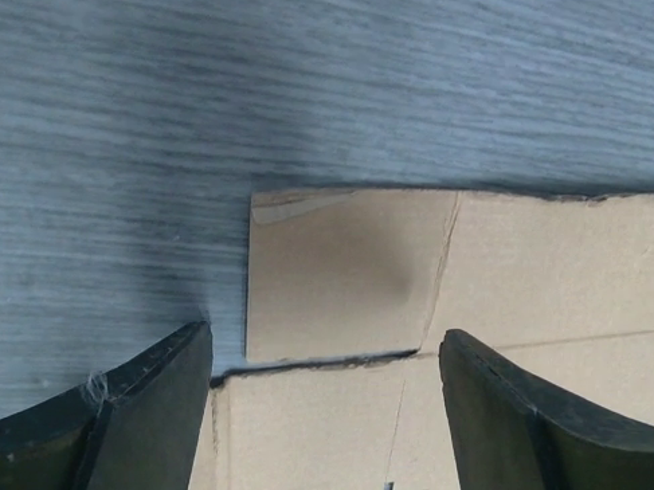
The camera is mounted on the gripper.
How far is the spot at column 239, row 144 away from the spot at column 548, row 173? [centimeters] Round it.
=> I'd say 9 cm.
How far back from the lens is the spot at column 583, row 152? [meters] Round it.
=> 0.16 m, roughly.
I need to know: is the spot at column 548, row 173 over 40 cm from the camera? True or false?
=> False.
